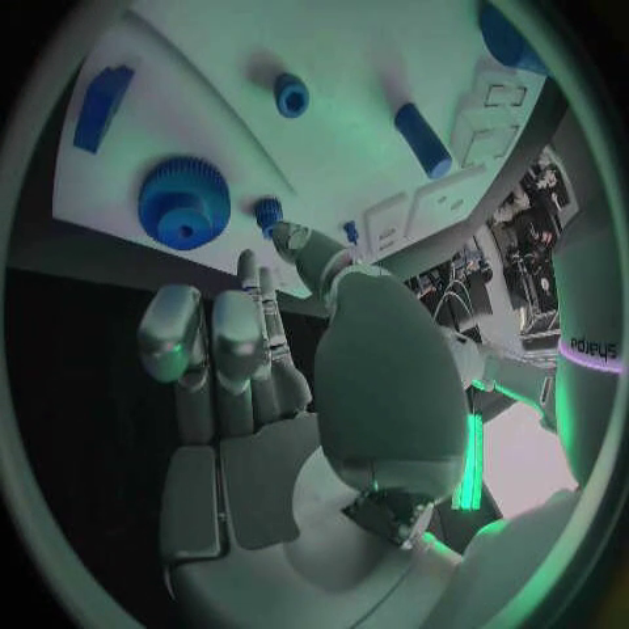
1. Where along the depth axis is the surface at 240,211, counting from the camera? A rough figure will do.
12 centimetres.
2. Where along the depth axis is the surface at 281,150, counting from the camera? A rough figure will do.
8 centimetres.
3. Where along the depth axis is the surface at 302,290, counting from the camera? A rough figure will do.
33 centimetres.
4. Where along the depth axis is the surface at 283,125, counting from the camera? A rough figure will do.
7 centimetres.
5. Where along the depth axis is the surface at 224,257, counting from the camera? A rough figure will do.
16 centimetres.
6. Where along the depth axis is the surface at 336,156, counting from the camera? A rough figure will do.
10 centimetres.
